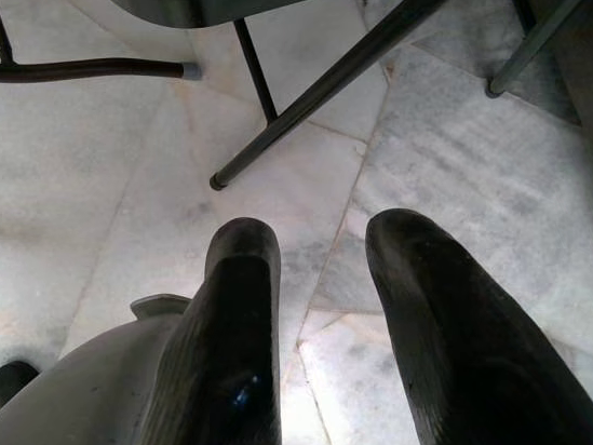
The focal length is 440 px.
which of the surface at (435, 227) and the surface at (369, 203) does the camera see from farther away surface at (369, 203)
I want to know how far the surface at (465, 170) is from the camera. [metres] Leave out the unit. 0.658
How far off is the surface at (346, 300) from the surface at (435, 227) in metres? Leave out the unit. 0.566
